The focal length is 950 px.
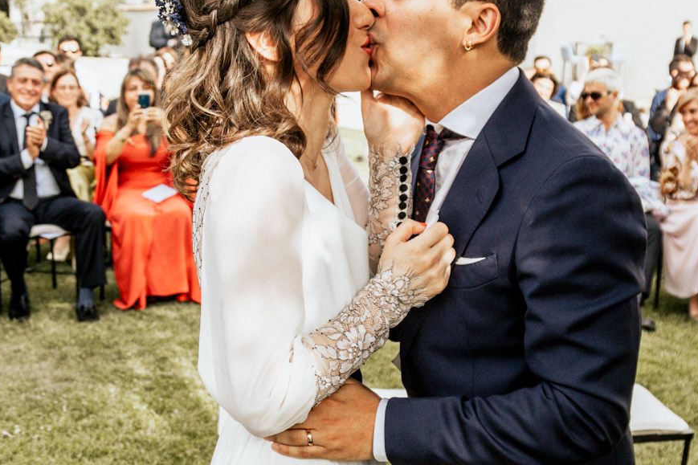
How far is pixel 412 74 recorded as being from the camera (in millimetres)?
1832

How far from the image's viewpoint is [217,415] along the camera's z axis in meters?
5.62

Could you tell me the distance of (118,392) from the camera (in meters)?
5.91

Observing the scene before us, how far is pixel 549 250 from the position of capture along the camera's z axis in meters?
1.56

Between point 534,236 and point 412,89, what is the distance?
0.44 meters

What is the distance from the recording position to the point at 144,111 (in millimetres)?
7893

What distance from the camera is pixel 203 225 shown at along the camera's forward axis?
1751 millimetres

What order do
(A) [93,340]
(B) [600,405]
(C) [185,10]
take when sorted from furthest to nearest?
(A) [93,340] > (C) [185,10] > (B) [600,405]

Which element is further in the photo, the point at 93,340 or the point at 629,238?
the point at 93,340

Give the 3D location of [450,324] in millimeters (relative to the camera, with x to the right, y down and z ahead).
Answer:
(186, 165, 1719)

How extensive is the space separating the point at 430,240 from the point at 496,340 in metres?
0.22

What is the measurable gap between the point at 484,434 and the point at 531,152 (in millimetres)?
495

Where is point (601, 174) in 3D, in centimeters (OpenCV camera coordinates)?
(44, -10, 161)

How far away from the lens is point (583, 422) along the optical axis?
61.6 inches

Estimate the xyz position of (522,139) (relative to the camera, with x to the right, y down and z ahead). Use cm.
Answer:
(31, -17, 169)

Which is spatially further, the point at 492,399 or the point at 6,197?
the point at 6,197

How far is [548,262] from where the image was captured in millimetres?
1560

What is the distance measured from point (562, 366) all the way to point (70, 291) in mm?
7323

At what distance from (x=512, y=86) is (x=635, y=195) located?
345 mm

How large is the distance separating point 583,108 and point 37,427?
186 inches

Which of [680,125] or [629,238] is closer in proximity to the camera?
[629,238]

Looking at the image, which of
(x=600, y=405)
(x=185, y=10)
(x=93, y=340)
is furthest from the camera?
(x=93, y=340)

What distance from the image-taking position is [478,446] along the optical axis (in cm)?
160
